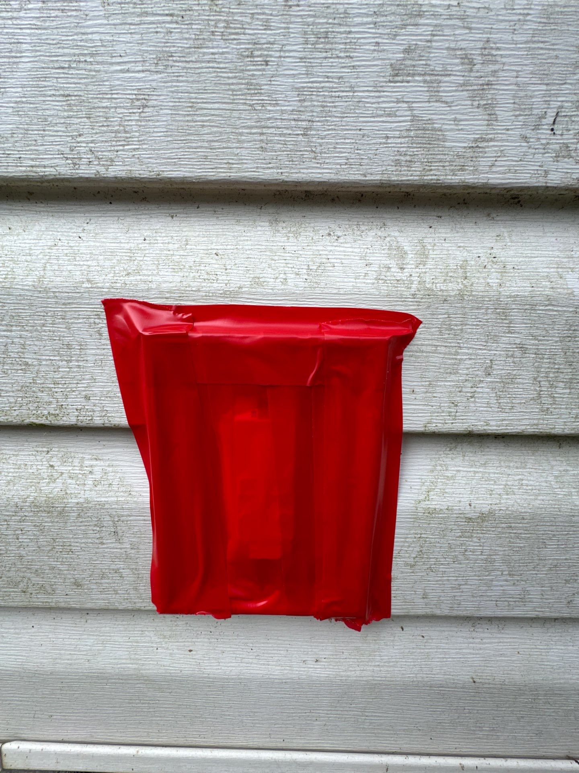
From the lens, the red plastic tape is about 257 mm away.
The z-distance from the camera to point <288, 651> is 295 mm.
The segment joining the red plastic tape seen at <267, 454> and point <288, 651> has a length of 137 mm.
As the crow flies, point <532, 594> to point <218, 108> is 323 mm.
The distance between the lens and point <532, 594> is 279 mm.
The distance from the camera to point <218, 108> is 228 mm.
